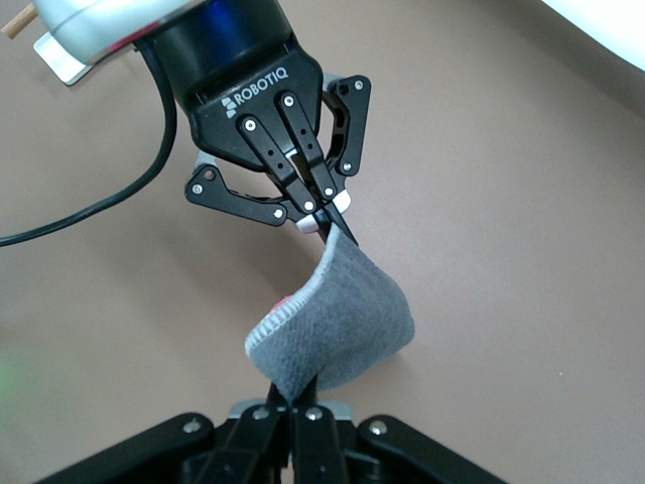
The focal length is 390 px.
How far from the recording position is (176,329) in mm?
522

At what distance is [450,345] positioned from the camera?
476 mm

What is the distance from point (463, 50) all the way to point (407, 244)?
301 millimetres

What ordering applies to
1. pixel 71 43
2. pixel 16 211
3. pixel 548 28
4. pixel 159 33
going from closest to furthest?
1. pixel 71 43
2. pixel 159 33
3. pixel 548 28
4. pixel 16 211

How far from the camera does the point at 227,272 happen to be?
53.2 centimetres

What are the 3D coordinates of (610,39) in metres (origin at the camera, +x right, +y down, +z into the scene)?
(0.393, -0.281, 0.533)

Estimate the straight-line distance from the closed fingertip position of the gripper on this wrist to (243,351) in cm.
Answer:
36.4

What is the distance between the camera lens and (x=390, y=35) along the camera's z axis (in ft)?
1.92

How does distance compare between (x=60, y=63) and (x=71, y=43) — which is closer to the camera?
(x=71, y=43)

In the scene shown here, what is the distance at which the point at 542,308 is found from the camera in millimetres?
471

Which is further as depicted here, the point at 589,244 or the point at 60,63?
the point at 60,63

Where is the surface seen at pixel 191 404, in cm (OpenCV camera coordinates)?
(-17.1, 20.7, 49.8)

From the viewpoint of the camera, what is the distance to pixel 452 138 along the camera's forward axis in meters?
0.54

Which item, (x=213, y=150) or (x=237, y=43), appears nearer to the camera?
(x=237, y=43)

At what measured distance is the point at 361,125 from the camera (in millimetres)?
273

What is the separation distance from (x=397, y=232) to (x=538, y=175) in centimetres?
19.9

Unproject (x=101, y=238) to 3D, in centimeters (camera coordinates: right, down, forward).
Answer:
(-32.8, -0.7, 56.7)

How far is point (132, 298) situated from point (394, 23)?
558mm

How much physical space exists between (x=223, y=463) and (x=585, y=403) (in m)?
0.49

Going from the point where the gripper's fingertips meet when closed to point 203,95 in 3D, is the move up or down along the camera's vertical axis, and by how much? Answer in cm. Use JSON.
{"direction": "up", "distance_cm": 14.7}

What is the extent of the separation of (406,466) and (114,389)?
1.754 feet

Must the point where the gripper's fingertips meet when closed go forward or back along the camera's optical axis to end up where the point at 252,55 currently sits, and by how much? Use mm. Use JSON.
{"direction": "forward", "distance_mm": 61}

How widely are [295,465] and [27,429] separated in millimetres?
614

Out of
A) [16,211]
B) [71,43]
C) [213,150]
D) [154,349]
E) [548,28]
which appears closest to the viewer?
[71,43]

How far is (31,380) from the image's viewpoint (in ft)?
1.75

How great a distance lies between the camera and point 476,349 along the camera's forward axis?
18.55 inches

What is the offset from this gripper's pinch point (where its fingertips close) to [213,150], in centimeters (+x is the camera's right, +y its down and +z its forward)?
(-5.8, -11.7, 7.5)
